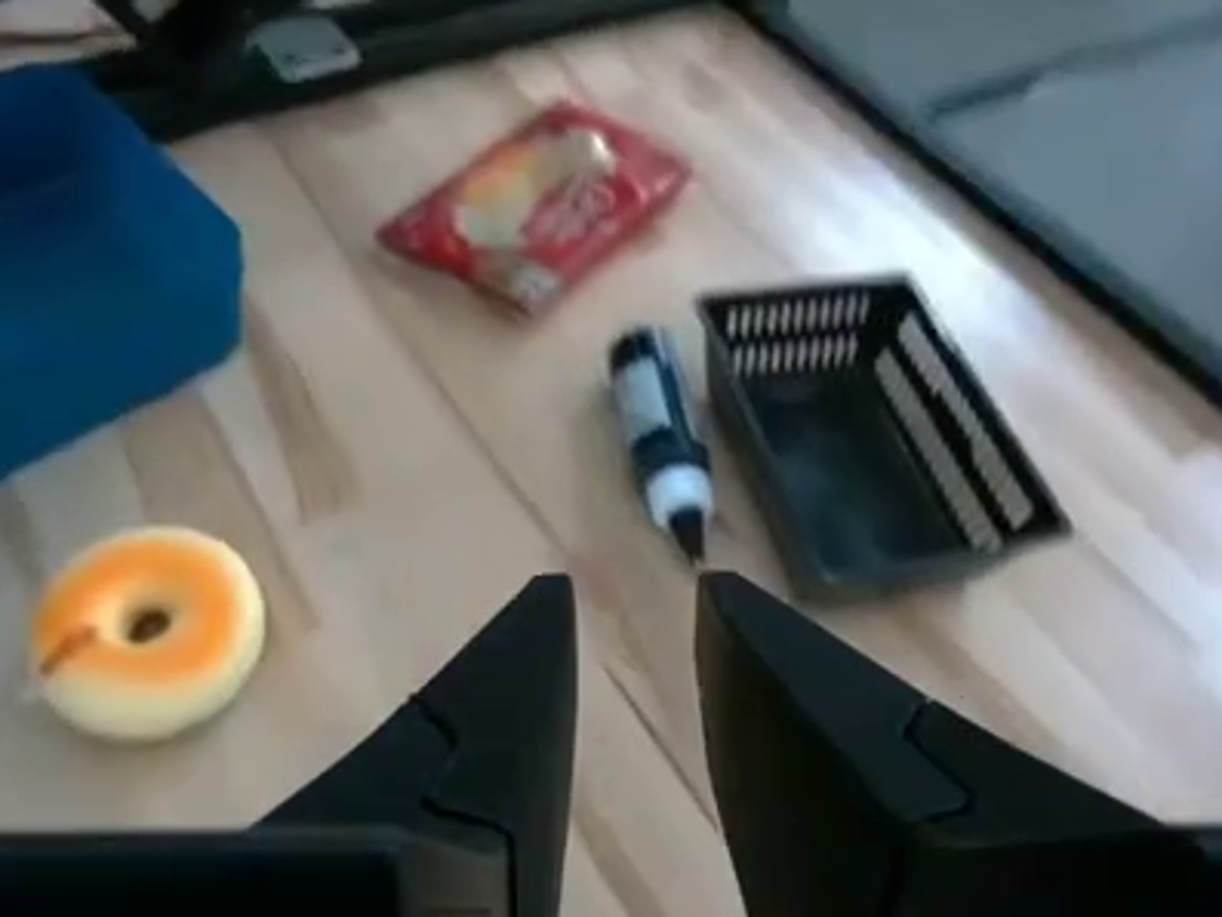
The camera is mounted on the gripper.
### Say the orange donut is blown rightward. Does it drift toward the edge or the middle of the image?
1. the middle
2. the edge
1.

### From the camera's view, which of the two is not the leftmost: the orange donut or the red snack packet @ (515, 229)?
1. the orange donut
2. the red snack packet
2.

